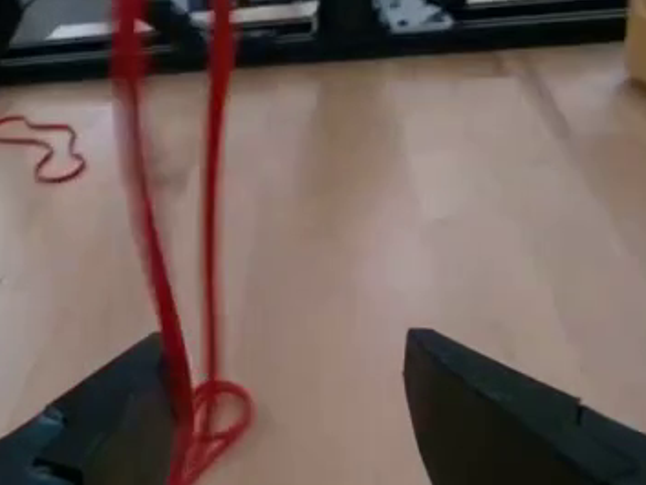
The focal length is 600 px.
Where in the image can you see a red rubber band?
(191, 209)

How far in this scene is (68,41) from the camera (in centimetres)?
56.6

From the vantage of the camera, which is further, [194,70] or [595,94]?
[194,70]

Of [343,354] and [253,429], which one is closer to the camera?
[253,429]

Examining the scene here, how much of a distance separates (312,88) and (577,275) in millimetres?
279

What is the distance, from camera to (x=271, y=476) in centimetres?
21.3

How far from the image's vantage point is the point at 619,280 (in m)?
0.30

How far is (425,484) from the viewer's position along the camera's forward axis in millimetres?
212

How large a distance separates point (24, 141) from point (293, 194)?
238 millimetres

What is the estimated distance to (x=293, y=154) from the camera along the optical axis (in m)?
0.41

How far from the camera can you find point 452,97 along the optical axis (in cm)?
47.3

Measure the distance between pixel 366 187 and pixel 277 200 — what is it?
0.180ft

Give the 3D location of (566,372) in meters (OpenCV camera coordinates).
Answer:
(0.096, 0.052, 0.253)

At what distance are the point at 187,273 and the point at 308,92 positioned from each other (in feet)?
0.79

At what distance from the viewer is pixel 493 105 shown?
457 millimetres

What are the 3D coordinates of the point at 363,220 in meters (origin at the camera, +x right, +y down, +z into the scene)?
(0.021, -0.012, 0.344)

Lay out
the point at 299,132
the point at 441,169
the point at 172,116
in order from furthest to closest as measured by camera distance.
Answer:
the point at 172,116, the point at 299,132, the point at 441,169

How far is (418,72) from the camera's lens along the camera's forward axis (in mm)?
519
